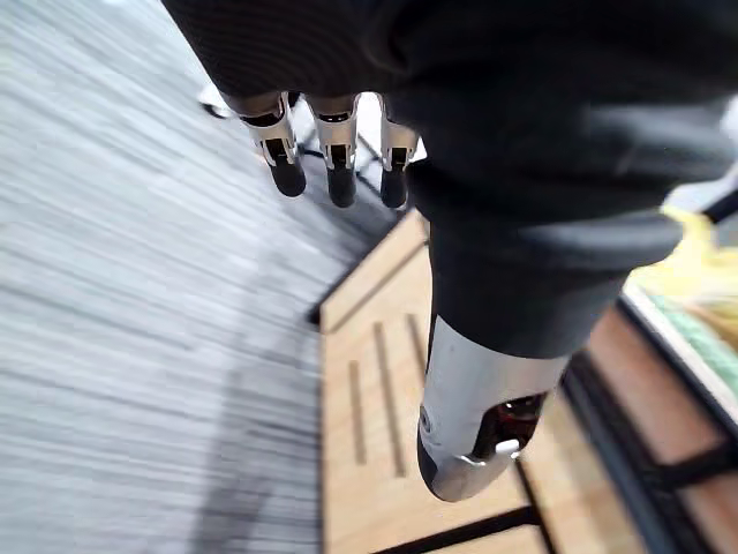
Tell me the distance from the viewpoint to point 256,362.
78.8 centimeters
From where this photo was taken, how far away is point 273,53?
7.3 centimeters
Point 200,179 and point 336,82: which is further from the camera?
Point 200,179
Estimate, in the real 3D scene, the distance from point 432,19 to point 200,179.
113.1 centimeters
